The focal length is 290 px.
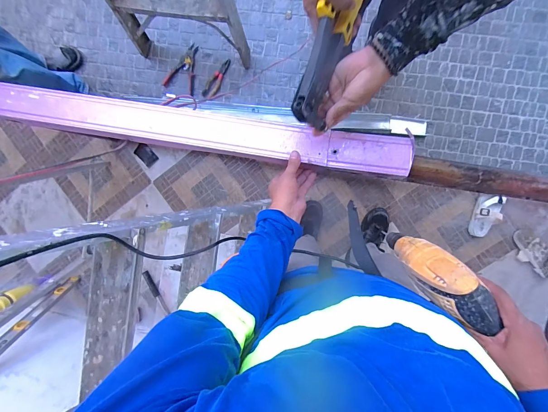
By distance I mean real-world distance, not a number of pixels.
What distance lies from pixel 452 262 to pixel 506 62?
1.283 meters

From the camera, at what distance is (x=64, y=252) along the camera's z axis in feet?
5.205

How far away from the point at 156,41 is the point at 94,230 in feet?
4.124

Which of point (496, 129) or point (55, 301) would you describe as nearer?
point (496, 129)

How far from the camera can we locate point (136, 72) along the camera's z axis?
1.417 m

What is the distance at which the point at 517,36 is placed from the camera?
3.948 ft

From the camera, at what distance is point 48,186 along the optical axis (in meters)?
1.551

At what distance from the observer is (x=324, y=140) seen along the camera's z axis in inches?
22.64

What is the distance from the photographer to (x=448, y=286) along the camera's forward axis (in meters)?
0.381

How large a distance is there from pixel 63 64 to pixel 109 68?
21.6 centimetres

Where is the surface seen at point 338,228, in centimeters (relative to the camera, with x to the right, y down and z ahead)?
(30.3, 10.3, 135.7)

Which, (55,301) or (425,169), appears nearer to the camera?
(425,169)

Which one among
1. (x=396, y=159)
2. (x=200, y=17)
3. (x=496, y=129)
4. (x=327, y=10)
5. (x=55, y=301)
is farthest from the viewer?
(x=55, y=301)

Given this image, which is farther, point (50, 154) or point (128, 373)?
point (50, 154)

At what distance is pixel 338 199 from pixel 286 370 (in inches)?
46.85

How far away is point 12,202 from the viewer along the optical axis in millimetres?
1656

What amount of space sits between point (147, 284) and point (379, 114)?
1.386m

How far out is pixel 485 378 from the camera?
255 millimetres

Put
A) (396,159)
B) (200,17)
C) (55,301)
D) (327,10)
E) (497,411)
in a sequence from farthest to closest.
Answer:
(55,301), (200,17), (396,159), (327,10), (497,411)

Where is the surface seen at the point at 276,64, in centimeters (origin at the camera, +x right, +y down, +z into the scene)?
(1.1, -64.9, 133.4)

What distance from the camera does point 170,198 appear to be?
146.1cm

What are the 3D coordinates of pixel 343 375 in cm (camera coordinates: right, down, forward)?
(5.2, 12.7, 21.7)

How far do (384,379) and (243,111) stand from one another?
4.191 feet
